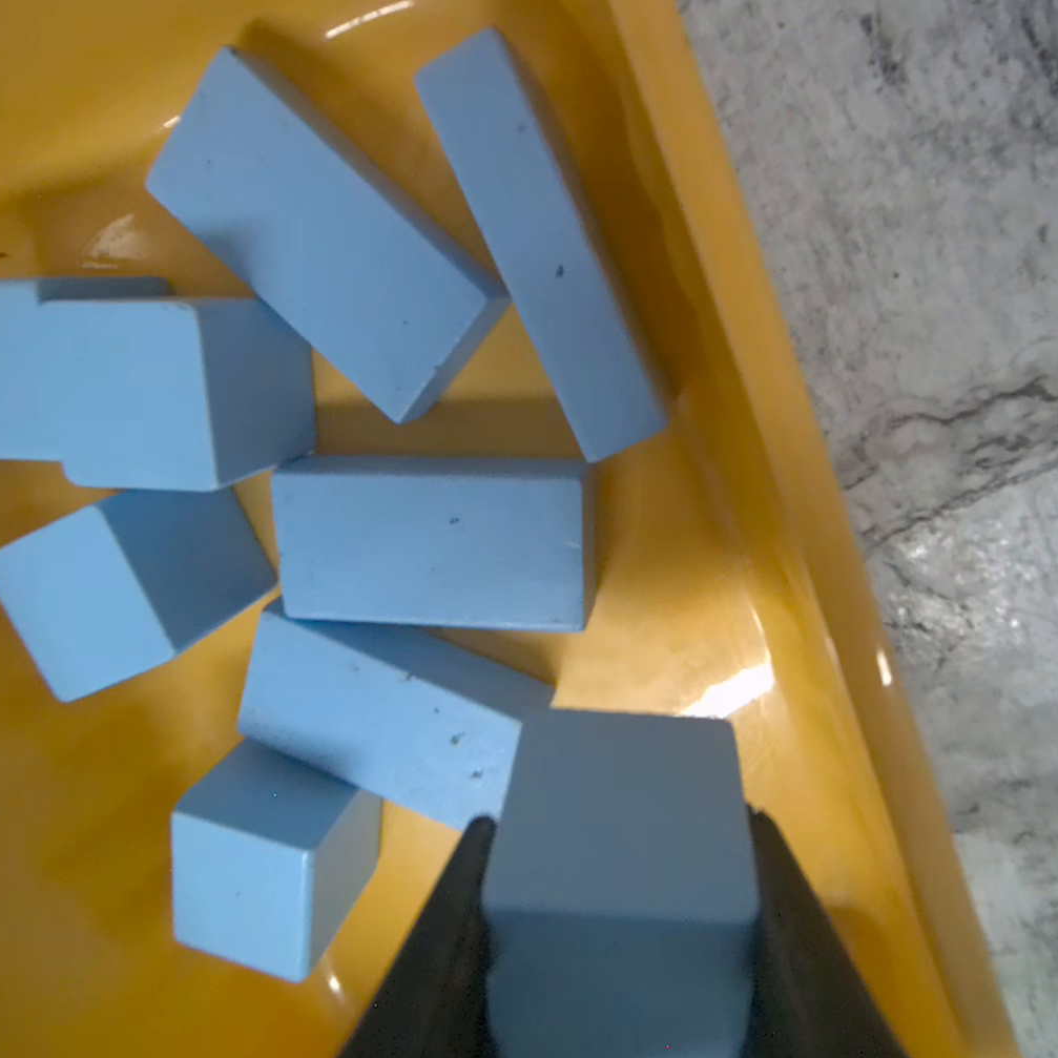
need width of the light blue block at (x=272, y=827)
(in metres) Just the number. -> 0.039
